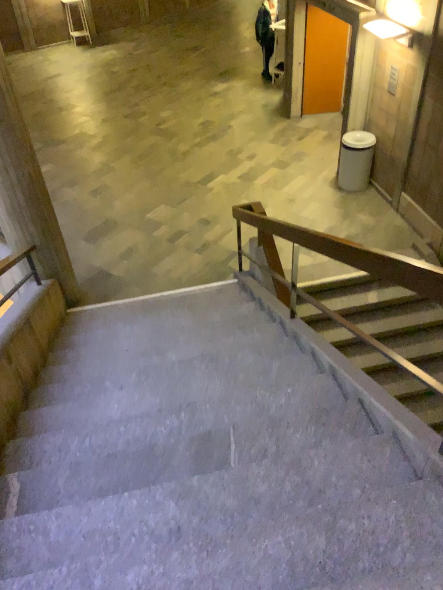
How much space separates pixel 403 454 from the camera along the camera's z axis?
2150 mm

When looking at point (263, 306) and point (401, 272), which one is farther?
point (263, 306)

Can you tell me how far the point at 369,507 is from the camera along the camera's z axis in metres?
1.85

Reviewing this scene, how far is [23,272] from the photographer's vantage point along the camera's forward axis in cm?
417

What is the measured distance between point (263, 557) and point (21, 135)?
408 centimetres

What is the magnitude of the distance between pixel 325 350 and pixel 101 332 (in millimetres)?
2169

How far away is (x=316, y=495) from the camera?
195 centimetres

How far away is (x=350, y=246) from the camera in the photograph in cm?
249

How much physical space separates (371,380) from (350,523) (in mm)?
952

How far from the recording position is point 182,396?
296cm

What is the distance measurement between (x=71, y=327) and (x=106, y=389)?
1559 millimetres

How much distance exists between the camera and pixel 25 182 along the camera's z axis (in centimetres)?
464

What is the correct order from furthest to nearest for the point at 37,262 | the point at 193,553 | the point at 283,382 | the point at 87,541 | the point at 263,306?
1. the point at 37,262
2. the point at 263,306
3. the point at 283,382
4. the point at 87,541
5. the point at 193,553

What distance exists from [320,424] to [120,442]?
104 cm

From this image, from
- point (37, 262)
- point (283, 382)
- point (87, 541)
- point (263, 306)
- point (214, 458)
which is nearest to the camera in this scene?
point (87, 541)

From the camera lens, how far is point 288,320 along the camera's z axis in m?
3.94

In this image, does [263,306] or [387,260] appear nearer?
[387,260]

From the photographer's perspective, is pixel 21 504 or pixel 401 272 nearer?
pixel 401 272

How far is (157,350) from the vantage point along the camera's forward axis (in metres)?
3.75

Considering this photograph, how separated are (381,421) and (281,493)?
25.9 inches

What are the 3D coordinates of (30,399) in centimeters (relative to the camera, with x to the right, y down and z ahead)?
(-125, 72, 322)

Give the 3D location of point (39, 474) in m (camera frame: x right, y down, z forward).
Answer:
(-0.88, 0.90, 2.38)

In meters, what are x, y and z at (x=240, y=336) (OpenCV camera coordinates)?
(0.15, 0.37, 3.80)
